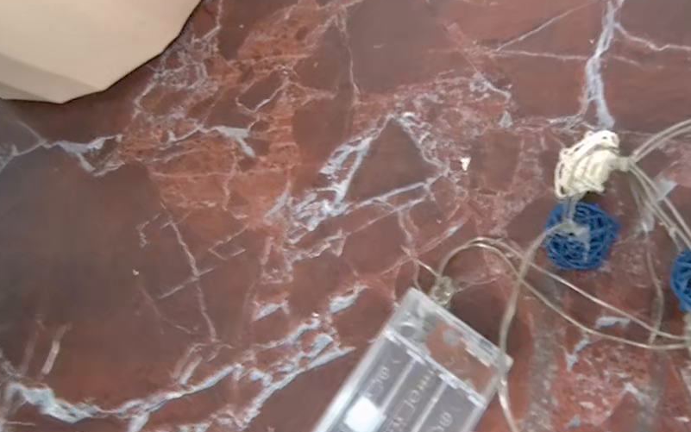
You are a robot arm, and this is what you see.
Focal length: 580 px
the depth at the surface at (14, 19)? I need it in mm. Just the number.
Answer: 304
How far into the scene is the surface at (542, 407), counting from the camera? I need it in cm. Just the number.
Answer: 23.2
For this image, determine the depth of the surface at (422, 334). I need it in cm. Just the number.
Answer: 24.1
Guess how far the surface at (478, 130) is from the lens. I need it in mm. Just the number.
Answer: 285
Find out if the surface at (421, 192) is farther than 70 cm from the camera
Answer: No.
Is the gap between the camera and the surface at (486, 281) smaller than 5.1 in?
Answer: No.
